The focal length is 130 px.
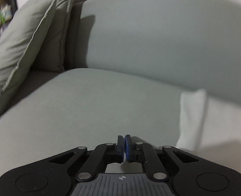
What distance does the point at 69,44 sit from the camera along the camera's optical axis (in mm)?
453

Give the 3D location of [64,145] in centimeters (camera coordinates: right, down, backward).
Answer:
(-7.6, 6.4, -15.4)

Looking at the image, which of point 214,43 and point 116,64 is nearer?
point 214,43

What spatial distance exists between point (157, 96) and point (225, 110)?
0.133 m

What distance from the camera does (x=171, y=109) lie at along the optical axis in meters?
0.193

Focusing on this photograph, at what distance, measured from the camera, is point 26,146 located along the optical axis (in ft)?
0.498

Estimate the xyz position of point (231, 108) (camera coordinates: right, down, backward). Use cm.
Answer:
(20.6, 1.5, -17.2)

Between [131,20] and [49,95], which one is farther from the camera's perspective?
[131,20]

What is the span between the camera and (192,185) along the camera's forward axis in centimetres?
4.4

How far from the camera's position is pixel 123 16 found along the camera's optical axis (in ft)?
1.088

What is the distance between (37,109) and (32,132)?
2.59 inches

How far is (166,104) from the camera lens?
0.203 metres

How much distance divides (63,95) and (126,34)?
0.243 m

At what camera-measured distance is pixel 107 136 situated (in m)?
0.164

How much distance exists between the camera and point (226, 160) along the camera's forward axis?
0.105 meters

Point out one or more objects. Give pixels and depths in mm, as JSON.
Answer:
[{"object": "grey piped throw pillow", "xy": [18, 53], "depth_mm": 270}, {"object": "white cloth garment", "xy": [214, 123], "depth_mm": 154}, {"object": "pale grey-green sofa seat cushion", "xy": [90, 106], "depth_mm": 218}, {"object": "back cushion", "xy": [156, 36], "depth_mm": 300}]

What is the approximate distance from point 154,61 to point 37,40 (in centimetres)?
34.5

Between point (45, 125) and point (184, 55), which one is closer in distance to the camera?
point (45, 125)
